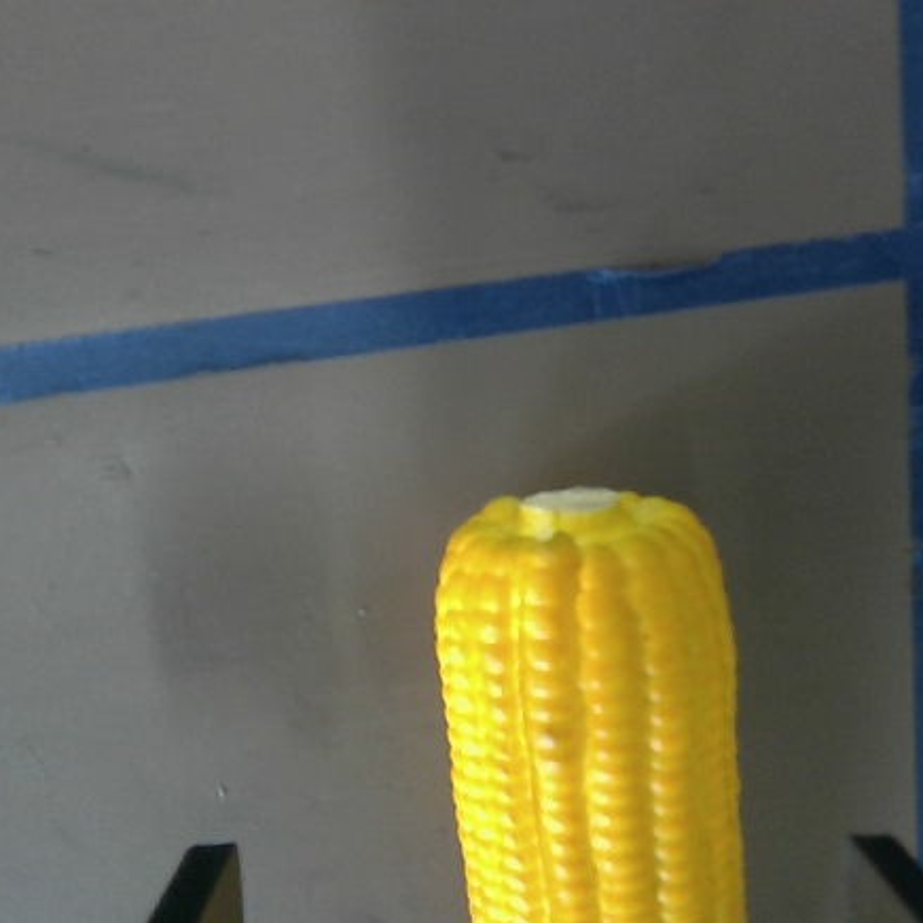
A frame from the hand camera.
Input: Euclidean distance, fingertips → the corn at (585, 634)? Answer in metres. Just the number.
Output: 0.042
